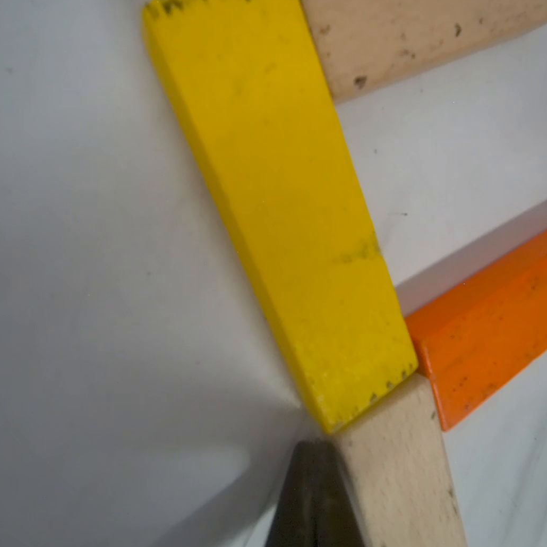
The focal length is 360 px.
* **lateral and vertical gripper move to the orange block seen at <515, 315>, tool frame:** 60 mm right / 26 mm up
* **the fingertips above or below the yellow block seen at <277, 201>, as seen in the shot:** below
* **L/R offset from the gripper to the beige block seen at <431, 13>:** 27 mm right
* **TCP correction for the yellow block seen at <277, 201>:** 7 mm left / 66 mm up
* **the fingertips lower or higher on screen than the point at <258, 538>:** higher
